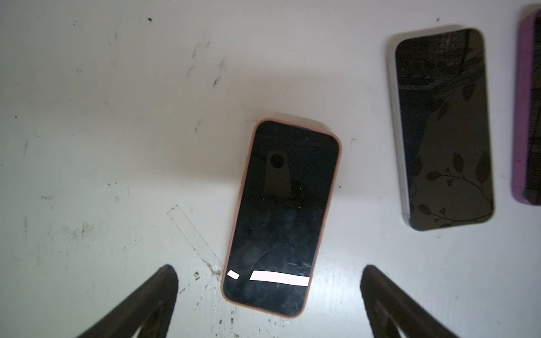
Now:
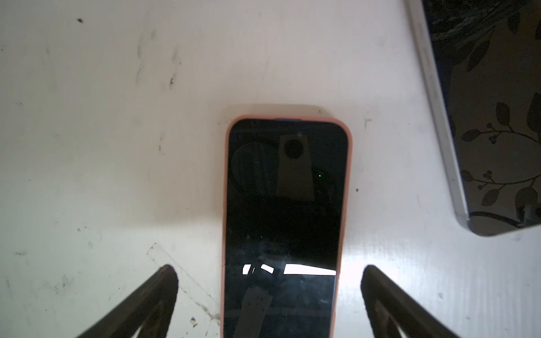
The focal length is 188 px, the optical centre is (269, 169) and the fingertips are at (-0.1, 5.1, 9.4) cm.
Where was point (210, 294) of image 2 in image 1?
[215, 253]
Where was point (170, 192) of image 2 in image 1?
[197, 166]
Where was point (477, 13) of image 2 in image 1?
[442, 78]
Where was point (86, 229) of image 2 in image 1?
[116, 185]
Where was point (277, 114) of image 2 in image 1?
[292, 122]
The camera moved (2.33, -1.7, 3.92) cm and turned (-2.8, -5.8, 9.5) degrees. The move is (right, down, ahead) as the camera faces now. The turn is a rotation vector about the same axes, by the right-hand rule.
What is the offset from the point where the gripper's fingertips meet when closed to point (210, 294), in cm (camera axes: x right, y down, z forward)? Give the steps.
In image 1: (215, 253)
Lens distortion: small
Corrected for the turn = (215, 253) rotated by (2.8, 5.8, -9.5) degrees = (249, 247)
Parallax in y = 247 - 294 = -47 px
Pixels from centre = 247 - 169 = 78 px
Depth = (focal length · move down - pixels from centre · move ahead) / parallax = (188 · (-1.7) - 78 · 3.92) / (-47) = (-319.6 - 305.76) / (-47) = -625.36 / (-47) = 13.3 cm
Right of the camera ≈ -4.2 cm
Down from the camera ≈ 8.3 cm
From the fingertips = (right, down, depth) - fingertips = (-4.2, 8.3, 13.3) - (-0.1, 5.1, 9.4) = (-4.1, 3.2, 3.9) cm
Between the fingers? no
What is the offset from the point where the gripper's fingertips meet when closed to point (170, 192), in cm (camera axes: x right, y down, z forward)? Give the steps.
In image 1: (197, 166)
Lens distortion: small
Corrected for the turn = (197, 166) rotated by (2.8, 5.8, -9.5) degrees = (218, 167)
Parallax in x = 218 - 170 = 48 px
Pixels from centre = 218 - 269 = -51 px
Depth = (focal length · move right - pixels from centre · move ahead) / parallax = (188 · 2.33 - (-51) · 3.92) / 48 = (438.04 - (-199.92)) / 48 = 637.96 / 48 = 13.3 cm
Right of the camera = (x - centre x) · depth / focal length = (170 - 269) · 13.3 / 188 = -7.0 cm
Down from the camera = (y - centre y) · depth / focal length = (192 - 169) · 13.3 / 188 = 1.6 cm
From the fingertips = (right, down, depth) - fingertips = (-7.0, 1.6, 13.3) - (-0.1, 5.1, 9.4) = (-6.9, -3.5, 3.9) cm
Between the fingers? no
